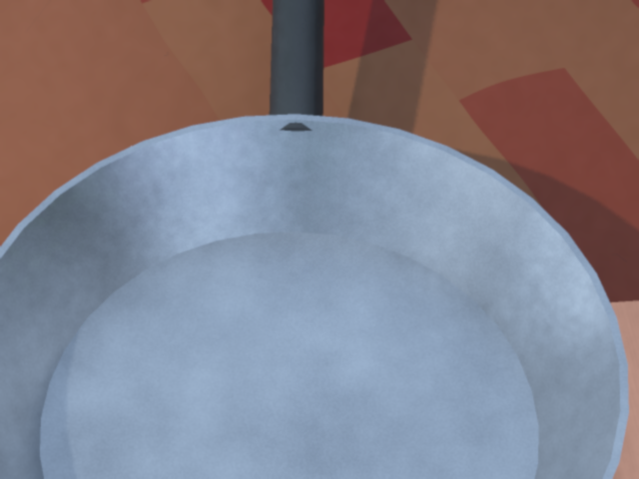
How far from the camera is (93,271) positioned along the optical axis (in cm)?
67.1

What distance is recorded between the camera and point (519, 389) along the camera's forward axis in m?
0.65

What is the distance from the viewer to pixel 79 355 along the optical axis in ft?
2.16

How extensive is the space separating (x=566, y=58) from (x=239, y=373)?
23.0 centimetres

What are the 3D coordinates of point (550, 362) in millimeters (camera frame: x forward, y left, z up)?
(646, -87, -46)

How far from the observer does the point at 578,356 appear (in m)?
0.63

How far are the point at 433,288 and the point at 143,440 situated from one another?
0.434 ft

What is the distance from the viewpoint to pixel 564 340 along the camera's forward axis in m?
0.64

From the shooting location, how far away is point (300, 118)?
68.4 centimetres

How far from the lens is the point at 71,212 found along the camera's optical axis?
661mm

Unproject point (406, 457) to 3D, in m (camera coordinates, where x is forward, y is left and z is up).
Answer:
(0.632, -0.032, -0.080)

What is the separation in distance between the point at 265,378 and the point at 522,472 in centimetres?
10.4

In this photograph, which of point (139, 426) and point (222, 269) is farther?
point (222, 269)

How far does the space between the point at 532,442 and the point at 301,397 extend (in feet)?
0.29

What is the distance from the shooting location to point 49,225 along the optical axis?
2.146 feet

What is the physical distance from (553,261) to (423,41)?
0.17 m

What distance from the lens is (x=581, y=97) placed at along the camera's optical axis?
2.494 feet

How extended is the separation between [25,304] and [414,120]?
20.0 cm

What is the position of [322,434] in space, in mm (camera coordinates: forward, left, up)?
(638, -1, -73)

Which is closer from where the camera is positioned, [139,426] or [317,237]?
[139,426]
